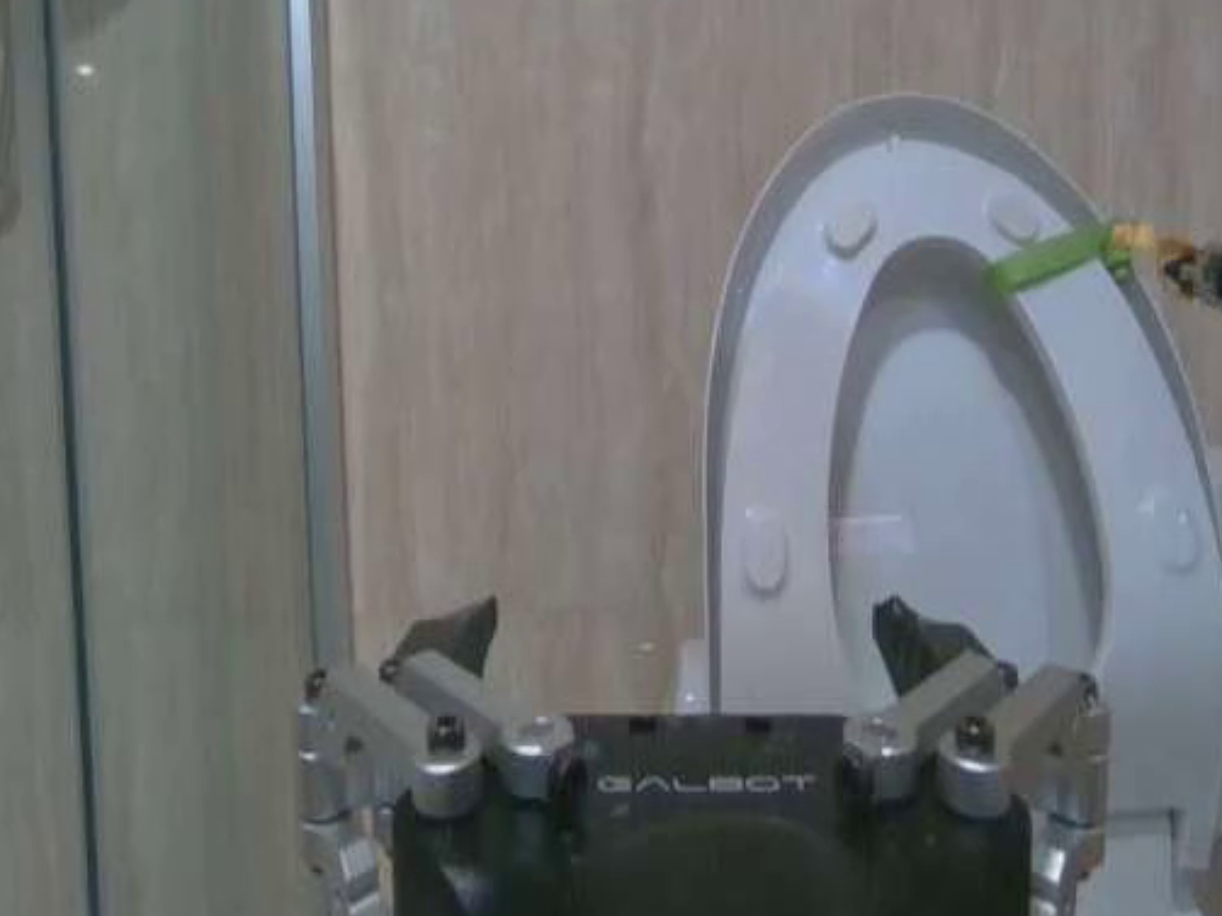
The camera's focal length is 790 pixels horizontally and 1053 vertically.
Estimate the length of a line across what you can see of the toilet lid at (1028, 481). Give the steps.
Physical size: about 37.5 cm
Opposite edges: (705, 481), (1206, 481)
Size in the image = 1206 - 705 = 501 px
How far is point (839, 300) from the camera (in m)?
0.64
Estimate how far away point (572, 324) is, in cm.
94.4
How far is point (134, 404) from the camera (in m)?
0.64
